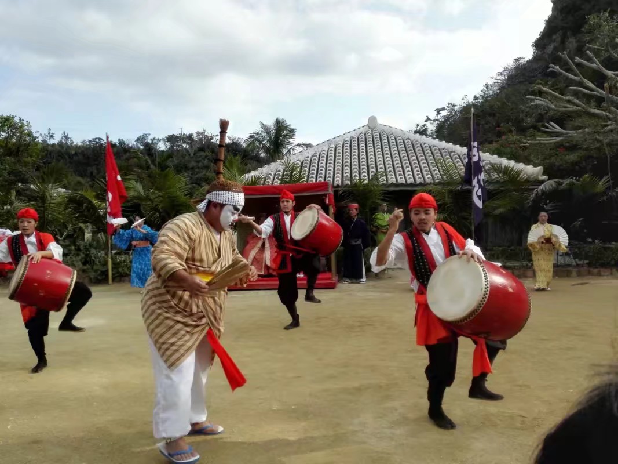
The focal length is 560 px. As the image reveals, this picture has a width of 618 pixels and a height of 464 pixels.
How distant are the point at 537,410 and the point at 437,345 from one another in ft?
2.92

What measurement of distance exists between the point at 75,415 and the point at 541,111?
19406 millimetres

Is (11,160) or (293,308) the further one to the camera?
(11,160)

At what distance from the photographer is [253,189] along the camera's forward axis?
1018cm

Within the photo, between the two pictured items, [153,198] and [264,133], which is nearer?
[153,198]

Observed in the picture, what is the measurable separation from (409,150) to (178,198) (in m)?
6.36

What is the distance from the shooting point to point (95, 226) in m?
12.5

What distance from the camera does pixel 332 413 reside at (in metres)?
3.69

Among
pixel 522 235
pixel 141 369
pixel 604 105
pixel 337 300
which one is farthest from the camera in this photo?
pixel 522 235

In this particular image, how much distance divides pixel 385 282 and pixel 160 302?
28.0ft

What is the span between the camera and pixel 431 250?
3.56m

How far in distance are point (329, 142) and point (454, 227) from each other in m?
6.65

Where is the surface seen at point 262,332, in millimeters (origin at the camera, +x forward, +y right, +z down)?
(6379, -531, 1137)

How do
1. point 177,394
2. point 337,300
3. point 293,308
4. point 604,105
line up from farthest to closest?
point 604,105, point 337,300, point 293,308, point 177,394

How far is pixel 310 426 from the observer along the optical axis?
347 cm

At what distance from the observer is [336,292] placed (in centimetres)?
991

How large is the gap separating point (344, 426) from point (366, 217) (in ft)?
28.0

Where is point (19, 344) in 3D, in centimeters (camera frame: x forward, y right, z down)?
(606, -311, 121)

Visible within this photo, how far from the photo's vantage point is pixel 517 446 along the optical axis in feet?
10.1

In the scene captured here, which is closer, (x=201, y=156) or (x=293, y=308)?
(x=293, y=308)

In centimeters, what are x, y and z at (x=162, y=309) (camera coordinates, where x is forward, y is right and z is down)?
(294, -76, 40)

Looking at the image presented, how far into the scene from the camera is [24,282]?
4.35 meters

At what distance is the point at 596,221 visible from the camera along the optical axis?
12.3m
